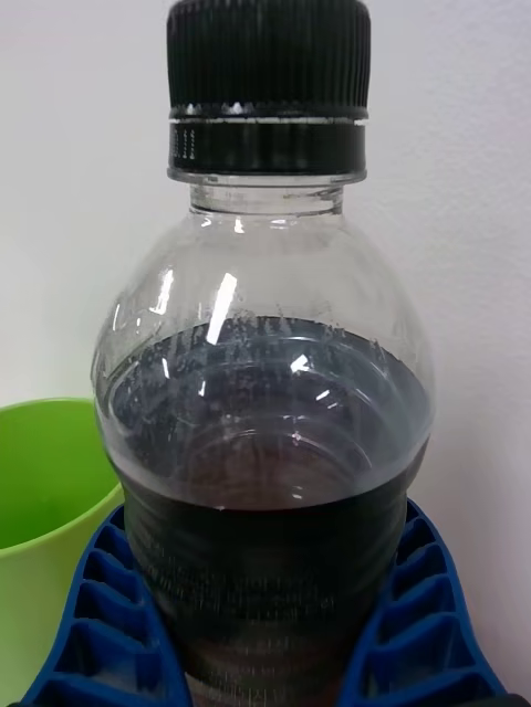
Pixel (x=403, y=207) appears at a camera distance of 201 millimeters.
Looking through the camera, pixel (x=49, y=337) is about 414 millimeters away.
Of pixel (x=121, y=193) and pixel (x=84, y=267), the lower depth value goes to pixel (x=121, y=193).
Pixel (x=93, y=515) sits 260 millimeters from the camera.
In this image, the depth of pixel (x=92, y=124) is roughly 266 millimeters.
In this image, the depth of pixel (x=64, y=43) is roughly 255 millimeters.
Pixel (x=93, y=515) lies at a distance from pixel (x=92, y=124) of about 240 millimeters.
